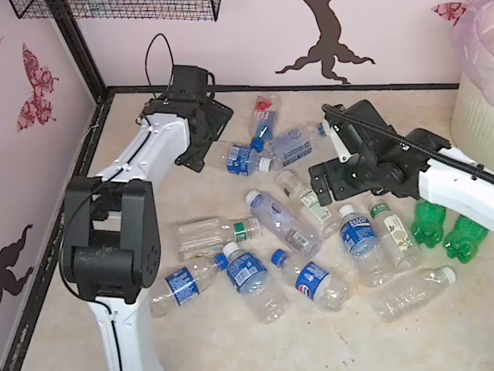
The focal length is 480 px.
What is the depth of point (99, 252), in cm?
53.9
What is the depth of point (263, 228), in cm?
96.3
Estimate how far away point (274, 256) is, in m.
0.911
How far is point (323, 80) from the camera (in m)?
1.270
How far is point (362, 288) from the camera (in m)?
0.892
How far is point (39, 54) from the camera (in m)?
0.988
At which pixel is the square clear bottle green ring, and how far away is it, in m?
(201, 237), 0.951 m
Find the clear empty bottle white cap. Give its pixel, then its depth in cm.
(390, 301), 88.1 cm
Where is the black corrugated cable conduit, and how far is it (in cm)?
(438, 161), 58.7 cm
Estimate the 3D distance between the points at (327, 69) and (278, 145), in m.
0.293
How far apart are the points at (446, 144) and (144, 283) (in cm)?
39.8
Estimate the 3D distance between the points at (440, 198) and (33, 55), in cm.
85.6
